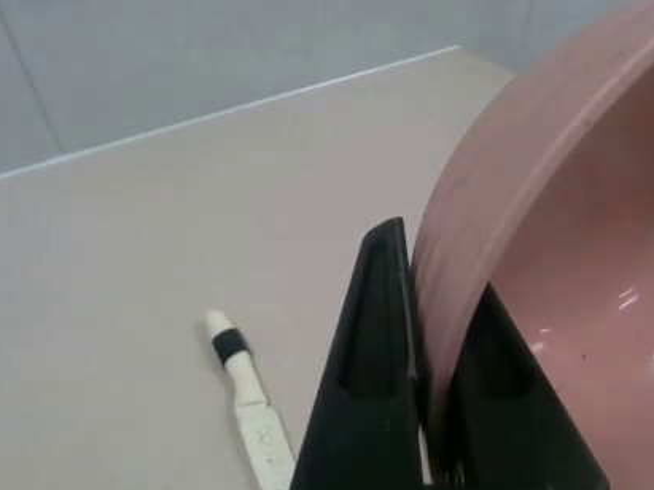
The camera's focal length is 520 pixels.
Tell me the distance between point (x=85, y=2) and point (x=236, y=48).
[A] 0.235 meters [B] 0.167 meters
[B]
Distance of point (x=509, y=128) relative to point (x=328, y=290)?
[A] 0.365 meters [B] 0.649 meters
[A]
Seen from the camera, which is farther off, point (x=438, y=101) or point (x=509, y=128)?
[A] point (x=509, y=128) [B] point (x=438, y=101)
[B]
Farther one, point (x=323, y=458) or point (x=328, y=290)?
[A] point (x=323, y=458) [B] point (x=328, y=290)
[B]
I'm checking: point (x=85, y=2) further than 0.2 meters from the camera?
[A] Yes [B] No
[A]
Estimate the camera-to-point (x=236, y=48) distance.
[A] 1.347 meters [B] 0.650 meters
[B]
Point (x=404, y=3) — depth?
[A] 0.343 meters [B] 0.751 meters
[B]
